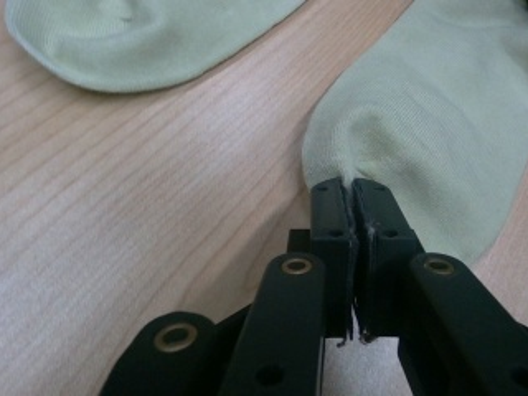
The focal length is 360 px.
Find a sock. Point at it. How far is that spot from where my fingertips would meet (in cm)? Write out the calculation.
Where the fingertips would meet: at (344, 222), depth ~ 11.4 cm
Sock: at (428, 119), depth ~ 12.6 cm
Ahead = object depth - fingertip depth = 12.6 - 11.4 = 1.2 cm
Right of the fingertips ~ 3.1 cm
Down from the fingertips ~ -3.5 cm
Straight-line distance = sqrt(ahead**2 + right**2 + down**2) = sqrt(1.2**2 + 3.1**2 + (-3.5)**2) = 4.8 cm
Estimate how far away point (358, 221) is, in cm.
8.6
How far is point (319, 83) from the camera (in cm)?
13.5
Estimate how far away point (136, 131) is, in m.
0.111
